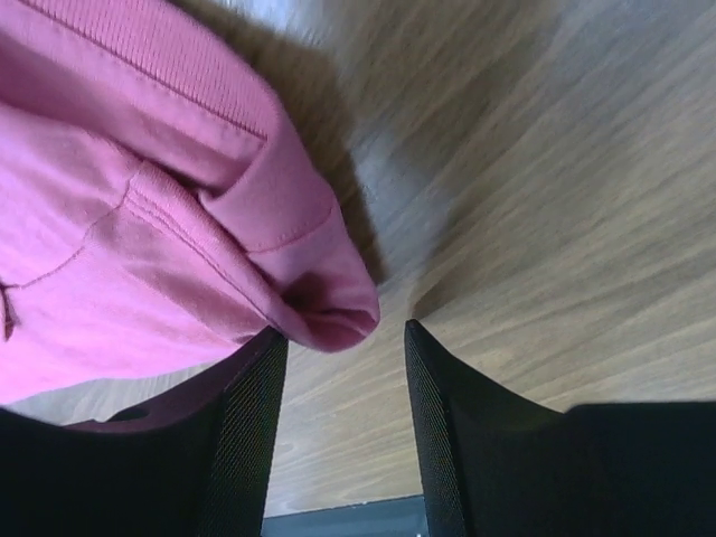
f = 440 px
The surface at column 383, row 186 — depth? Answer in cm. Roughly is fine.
11 cm

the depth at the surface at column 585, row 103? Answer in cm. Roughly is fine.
9 cm

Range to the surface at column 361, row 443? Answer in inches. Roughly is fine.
10 in

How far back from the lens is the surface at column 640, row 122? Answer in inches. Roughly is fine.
3 in

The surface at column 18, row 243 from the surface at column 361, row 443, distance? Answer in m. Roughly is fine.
0.20 m

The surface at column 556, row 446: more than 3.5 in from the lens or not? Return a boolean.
false

